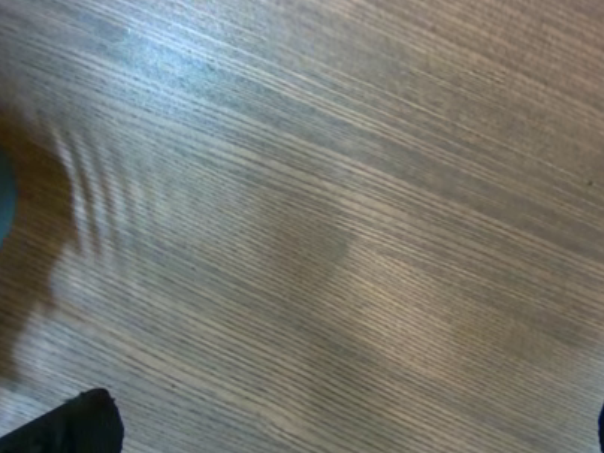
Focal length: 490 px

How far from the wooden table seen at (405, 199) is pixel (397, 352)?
72 mm
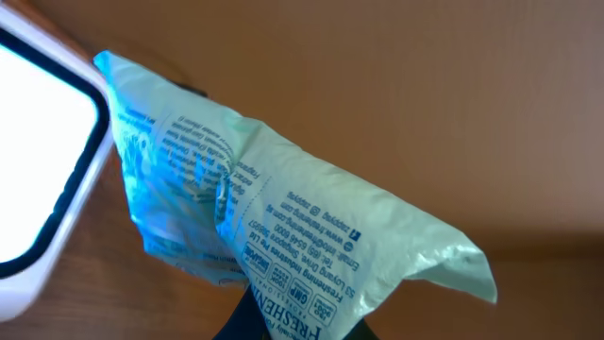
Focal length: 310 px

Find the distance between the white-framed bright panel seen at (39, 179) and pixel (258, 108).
174 mm
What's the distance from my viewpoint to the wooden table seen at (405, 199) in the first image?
224 mm
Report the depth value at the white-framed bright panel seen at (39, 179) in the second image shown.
124 mm
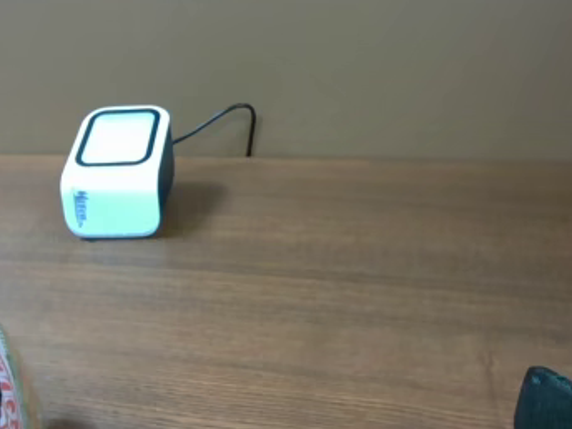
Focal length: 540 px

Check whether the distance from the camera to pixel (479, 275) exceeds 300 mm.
yes
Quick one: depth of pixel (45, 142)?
662 mm
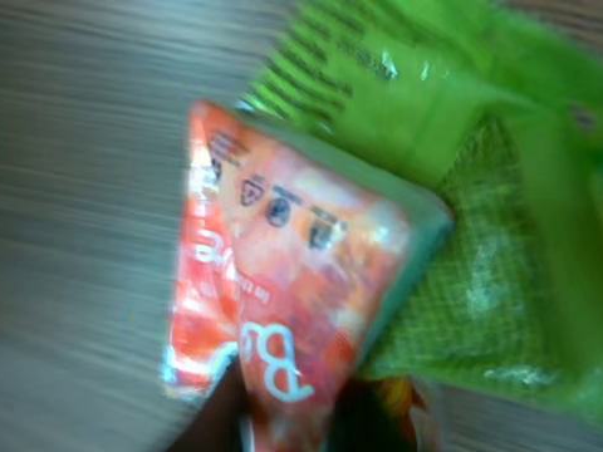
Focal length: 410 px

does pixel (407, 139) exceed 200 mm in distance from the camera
no
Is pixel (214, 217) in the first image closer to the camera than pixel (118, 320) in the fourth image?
no
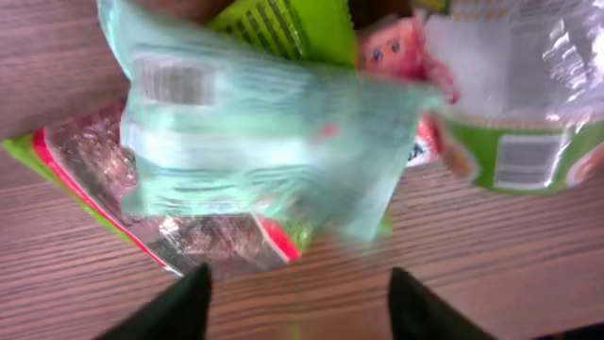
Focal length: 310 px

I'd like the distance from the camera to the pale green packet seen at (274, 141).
115 mm
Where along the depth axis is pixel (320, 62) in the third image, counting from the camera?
571 mm
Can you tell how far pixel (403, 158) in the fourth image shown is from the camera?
138 mm
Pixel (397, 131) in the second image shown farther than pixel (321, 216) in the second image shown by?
219 mm
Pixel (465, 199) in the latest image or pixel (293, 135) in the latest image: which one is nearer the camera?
pixel (293, 135) in the latest image
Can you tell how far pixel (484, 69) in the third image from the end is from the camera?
556 mm
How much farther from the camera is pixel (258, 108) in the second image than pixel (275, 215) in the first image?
45 mm
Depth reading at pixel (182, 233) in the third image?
491 mm
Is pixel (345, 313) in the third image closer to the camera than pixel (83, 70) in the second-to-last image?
no
